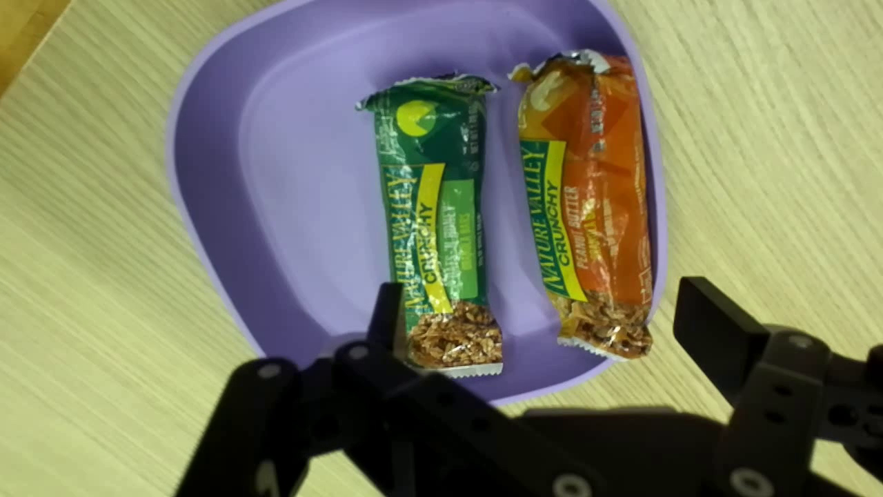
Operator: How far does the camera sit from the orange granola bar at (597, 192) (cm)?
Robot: That's 17.5 centimetres.
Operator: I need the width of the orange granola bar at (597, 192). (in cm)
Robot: About 4.3 centimetres.
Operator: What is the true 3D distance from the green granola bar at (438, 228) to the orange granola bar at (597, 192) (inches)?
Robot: approx 2.4 inches
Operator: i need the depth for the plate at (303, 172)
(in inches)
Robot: The camera is 8.7 inches from the plate at (303, 172).
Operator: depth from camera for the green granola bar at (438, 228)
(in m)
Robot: 0.200 metres.
